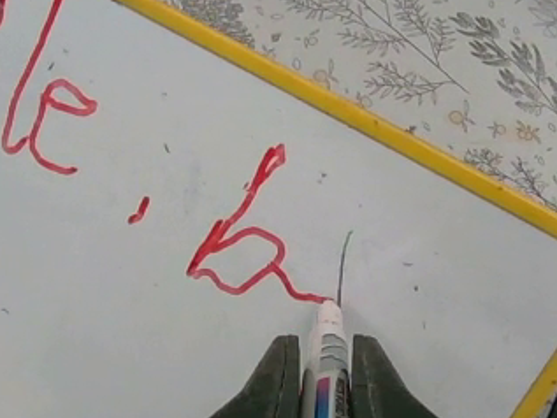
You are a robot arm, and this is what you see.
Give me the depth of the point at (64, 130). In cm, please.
22.5

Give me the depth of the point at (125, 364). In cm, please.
22.9

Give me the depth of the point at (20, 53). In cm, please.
22.5

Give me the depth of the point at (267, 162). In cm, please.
20.4

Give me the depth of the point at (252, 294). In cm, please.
21.0

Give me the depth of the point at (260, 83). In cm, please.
20.2

